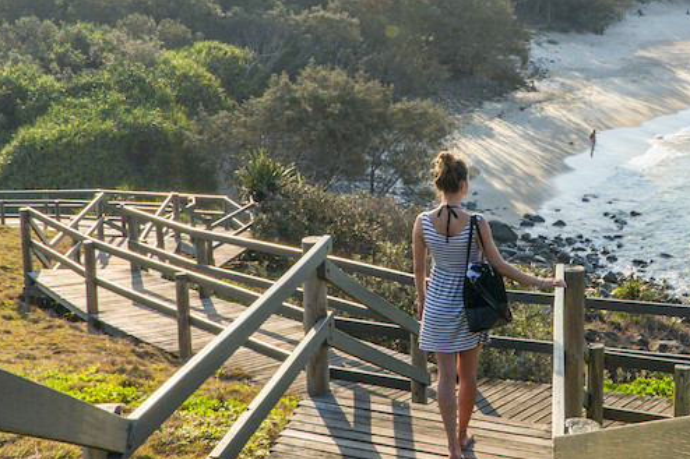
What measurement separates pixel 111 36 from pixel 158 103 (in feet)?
26.0

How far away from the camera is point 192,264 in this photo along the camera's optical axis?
846 cm

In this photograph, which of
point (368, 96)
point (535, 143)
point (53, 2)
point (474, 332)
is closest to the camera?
point (474, 332)

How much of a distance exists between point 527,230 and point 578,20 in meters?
29.0

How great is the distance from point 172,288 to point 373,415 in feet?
22.4

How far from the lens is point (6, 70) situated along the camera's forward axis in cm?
3006

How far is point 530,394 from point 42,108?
23.5 metres

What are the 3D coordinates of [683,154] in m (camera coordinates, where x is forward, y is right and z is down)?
(31.03, 12.14, -2.66)

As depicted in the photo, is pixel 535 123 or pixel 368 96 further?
pixel 535 123

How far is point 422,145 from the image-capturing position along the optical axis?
25000 millimetres

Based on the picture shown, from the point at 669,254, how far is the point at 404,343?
45.3 ft

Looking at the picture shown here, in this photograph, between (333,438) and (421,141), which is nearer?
(333,438)

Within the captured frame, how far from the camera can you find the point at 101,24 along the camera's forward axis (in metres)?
39.2

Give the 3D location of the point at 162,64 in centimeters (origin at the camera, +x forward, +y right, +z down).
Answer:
(3000, -591, -545)

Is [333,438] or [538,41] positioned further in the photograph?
[538,41]

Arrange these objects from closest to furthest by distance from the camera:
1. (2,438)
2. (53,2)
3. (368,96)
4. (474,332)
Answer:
(474,332) → (2,438) → (368,96) → (53,2)

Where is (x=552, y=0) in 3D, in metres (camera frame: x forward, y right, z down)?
(49.92, 11.94, -13.19)

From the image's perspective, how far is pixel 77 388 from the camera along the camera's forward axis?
7656 millimetres

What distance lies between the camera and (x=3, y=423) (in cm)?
205

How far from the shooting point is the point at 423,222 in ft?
16.7

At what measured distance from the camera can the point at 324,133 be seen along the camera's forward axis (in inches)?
935

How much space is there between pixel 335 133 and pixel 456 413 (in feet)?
62.3

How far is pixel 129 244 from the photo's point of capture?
1237cm
